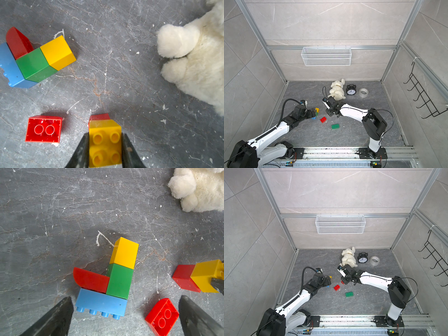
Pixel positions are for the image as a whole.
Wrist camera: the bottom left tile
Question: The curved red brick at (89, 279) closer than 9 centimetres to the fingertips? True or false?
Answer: true

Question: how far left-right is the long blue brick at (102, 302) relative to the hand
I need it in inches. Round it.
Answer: 1 inch to the left

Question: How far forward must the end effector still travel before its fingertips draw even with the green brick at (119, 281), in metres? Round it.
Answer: 0.05 metres

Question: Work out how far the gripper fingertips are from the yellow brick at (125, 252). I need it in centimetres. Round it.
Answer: 8 centimetres

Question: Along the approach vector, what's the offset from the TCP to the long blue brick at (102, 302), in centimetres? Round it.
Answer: 3 centimetres

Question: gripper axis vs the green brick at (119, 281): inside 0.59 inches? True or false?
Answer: false

